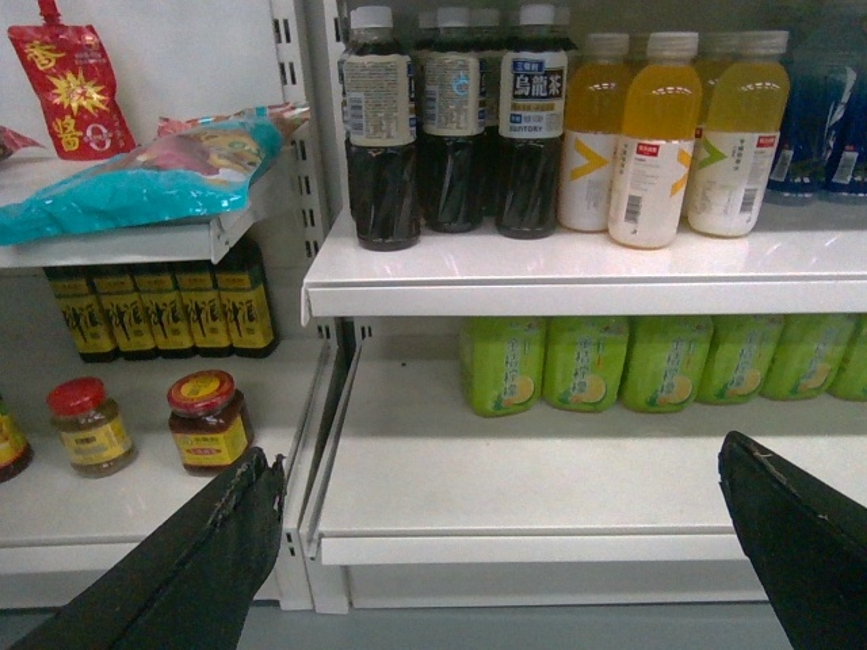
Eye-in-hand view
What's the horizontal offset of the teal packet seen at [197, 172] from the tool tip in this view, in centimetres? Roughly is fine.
21 centimetres left.
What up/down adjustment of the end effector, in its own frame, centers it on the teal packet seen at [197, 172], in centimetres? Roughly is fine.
5 centimetres down.
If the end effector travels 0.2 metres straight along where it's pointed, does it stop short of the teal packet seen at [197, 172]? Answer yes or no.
Yes.
